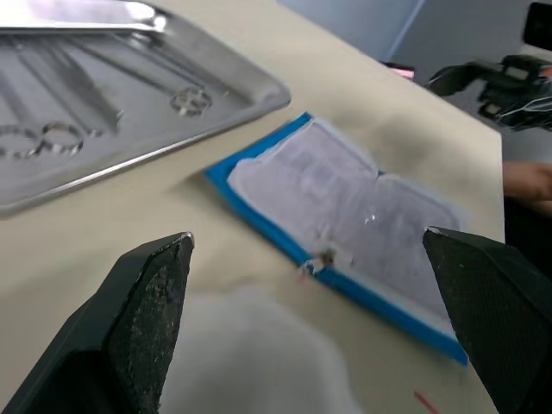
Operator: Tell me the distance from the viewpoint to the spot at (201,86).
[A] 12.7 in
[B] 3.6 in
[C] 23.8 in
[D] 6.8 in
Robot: [A] 12.7 in
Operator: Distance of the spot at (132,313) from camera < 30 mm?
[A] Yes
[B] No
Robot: [B] No
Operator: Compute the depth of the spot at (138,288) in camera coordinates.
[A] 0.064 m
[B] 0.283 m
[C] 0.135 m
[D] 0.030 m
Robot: [A] 0.064 m
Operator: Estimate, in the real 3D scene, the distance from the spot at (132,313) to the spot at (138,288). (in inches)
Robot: 0.2 in
